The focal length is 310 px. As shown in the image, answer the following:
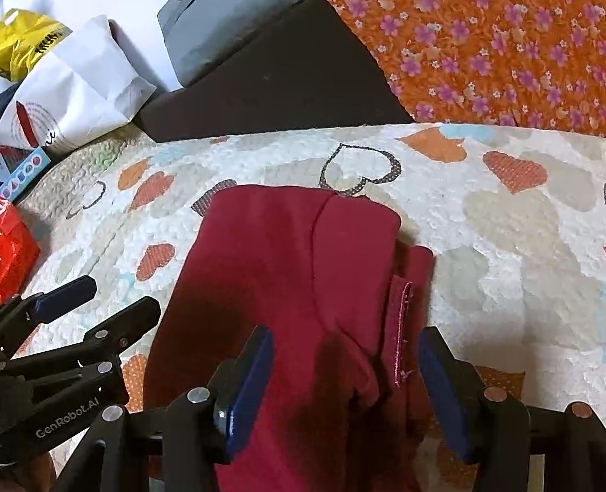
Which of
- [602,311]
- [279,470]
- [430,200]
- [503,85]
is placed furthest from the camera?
[503,85]

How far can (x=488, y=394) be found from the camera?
6.7 centimetres

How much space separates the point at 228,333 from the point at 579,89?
0.579m

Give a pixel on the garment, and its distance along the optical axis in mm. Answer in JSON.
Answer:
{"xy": [298, 301], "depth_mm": 198}

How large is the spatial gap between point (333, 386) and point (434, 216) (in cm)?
22.4

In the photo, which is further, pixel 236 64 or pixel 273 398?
pixel 236 64

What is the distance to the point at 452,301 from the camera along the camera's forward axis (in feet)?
0.771

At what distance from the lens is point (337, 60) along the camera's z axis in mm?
440

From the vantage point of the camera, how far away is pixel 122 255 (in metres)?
0.390

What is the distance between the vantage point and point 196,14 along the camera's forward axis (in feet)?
1.569

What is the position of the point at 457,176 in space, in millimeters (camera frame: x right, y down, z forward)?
(185, -86, 336)

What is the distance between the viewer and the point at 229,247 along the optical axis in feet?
0.810

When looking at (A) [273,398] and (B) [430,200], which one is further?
(B) [430,200]

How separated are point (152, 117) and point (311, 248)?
658 mm

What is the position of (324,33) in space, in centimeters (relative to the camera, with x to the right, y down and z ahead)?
(2.4, -34.0, 41.4)

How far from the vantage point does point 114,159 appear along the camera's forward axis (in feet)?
2.155

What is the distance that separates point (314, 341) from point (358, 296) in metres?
0.038

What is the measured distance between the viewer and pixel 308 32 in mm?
421
